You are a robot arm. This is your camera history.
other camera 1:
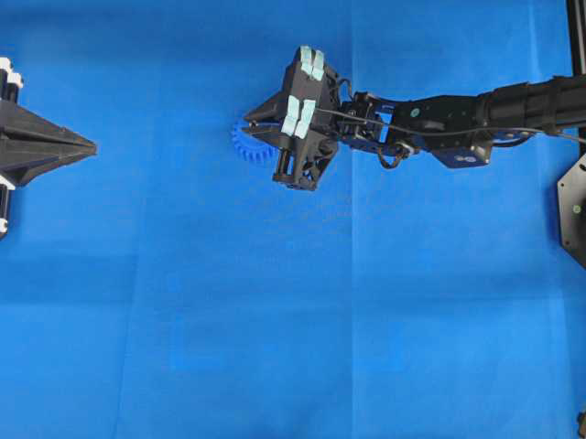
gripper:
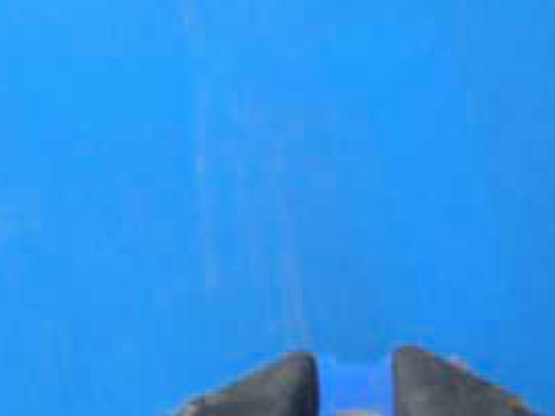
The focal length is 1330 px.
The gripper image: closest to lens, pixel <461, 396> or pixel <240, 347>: Pixel <461, 396>.
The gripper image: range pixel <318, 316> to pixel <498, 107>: 5.9cm.
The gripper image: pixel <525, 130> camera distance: 26.1cm.
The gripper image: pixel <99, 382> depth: 23.1cm.
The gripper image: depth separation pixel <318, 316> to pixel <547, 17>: 3.8cm.
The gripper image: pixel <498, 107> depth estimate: 26.4cm.
